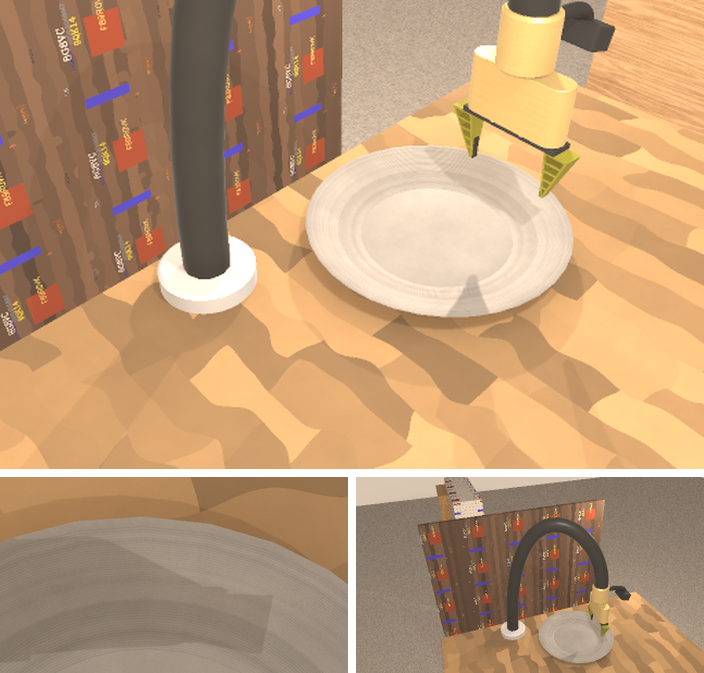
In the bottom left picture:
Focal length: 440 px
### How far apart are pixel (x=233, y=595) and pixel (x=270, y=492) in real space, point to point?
4.3 cm

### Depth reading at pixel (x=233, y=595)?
16.2 cm

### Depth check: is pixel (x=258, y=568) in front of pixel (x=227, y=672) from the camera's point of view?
yes

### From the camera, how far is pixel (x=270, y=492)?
16.9 cm

